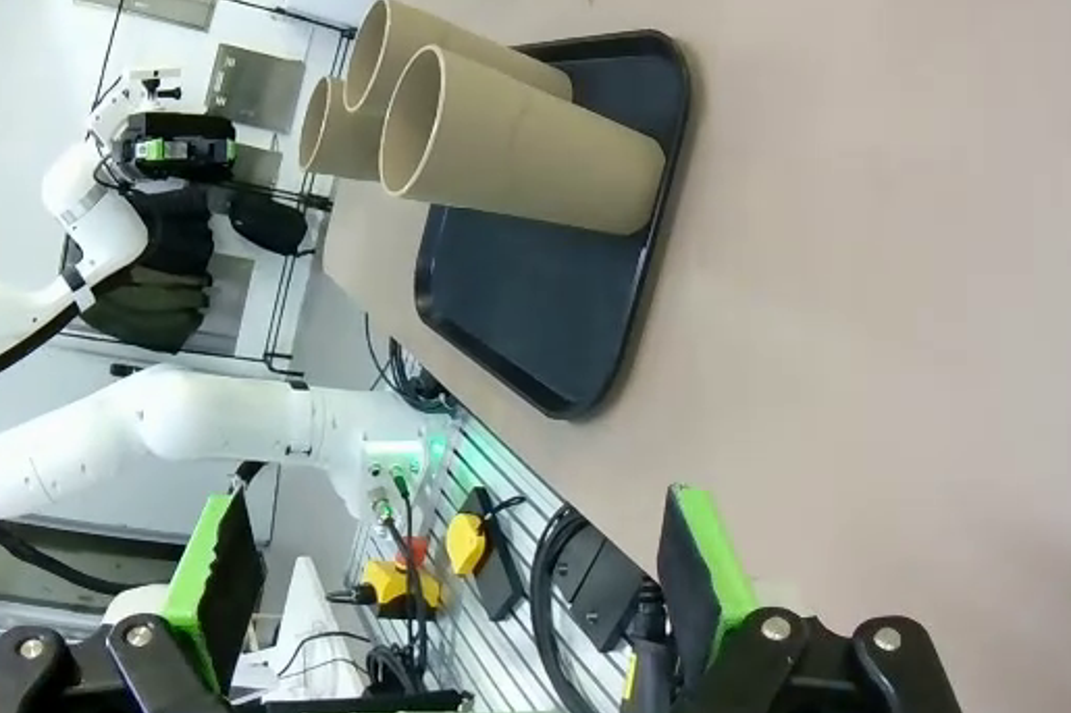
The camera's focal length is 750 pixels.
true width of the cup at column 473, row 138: 0.071 metres
